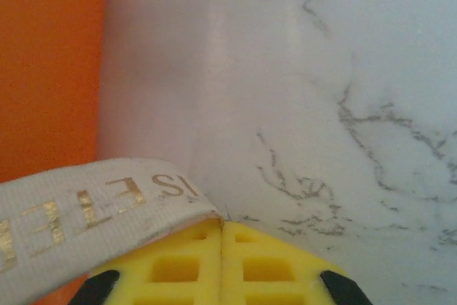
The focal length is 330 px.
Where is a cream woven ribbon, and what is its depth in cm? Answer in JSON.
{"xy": [31, 233], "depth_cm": 6.0}
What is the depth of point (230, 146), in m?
0.097
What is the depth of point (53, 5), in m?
0.083
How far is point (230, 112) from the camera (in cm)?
9.6
